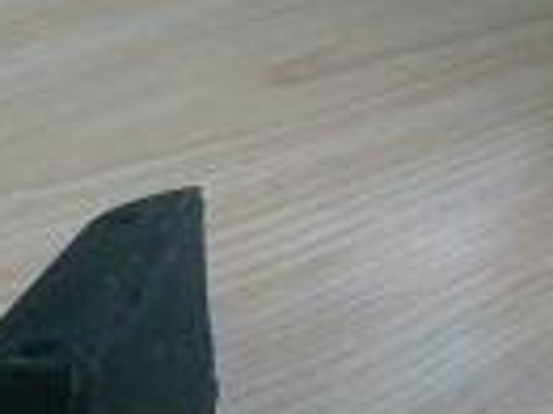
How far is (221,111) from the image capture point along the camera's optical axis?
190mm

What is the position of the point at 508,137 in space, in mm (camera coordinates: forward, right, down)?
(187, 49, -15)

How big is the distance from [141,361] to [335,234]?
0.300 feet

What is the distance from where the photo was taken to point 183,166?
0.181 meters

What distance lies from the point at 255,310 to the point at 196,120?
0.154ft

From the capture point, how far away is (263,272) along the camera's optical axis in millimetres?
165

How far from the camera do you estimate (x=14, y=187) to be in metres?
0.177

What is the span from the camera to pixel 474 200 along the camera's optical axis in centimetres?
17.7

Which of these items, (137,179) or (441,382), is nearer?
(441,382)

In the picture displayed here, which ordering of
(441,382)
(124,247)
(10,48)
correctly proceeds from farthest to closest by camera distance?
(10,48), (441,382), (124,247)

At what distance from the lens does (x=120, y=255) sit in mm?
89

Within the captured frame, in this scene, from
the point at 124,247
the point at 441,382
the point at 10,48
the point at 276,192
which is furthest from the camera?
the point at 10,48

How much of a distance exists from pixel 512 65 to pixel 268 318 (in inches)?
3.37

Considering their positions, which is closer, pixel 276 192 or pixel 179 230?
pixel 179 230

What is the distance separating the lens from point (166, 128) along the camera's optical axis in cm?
18.7

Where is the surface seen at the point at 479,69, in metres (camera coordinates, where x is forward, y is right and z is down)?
(0.200, 0.045, -0.030)

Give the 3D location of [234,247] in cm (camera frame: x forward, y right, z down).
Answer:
(16.9, -0.7, 0.7)

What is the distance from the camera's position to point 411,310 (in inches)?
6.32

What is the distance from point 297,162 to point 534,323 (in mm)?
56

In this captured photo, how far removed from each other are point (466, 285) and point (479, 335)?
0.036 feet

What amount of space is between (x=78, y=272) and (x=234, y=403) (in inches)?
2.72

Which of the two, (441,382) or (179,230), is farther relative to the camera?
(441,382)

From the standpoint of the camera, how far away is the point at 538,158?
184 millimetres
